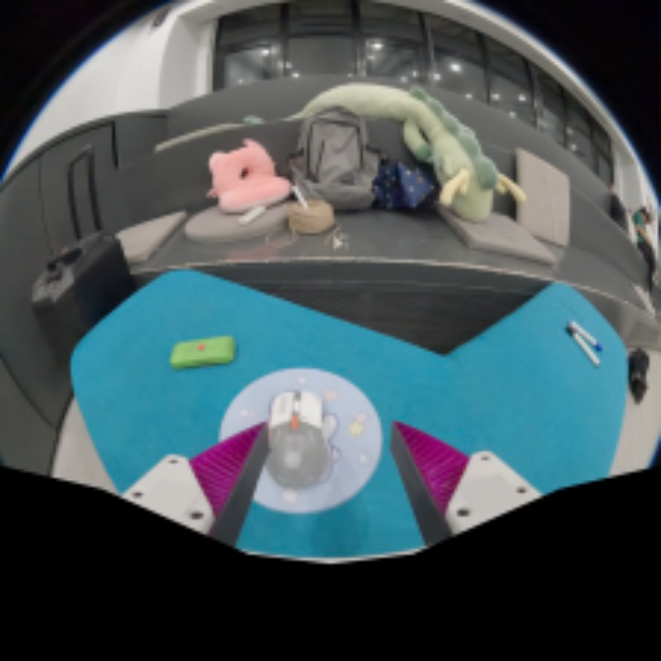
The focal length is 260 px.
(1) Find the distance between point 113,373 and the camera.
Solution: about 34.1 cm
(2) depth of point 343,467
Solution: about 26.2 cm
(3) Quick one: depth of point 213,311?
Solution: about 47.7 cm
(4) Distance of point 287,193 from the lens?
Solution: about 88.2 cm
(5) Give the depth of point 337,452 relative to the camera.
Solution: about 27.6 cm
(6) Which object lies further away from the lens, point 196,202 or point 506,293?
Solution: point 196,202
(7) Measure the straight-line distance from point 287,193 to point 506,293.
Solution: about 85.1 cm
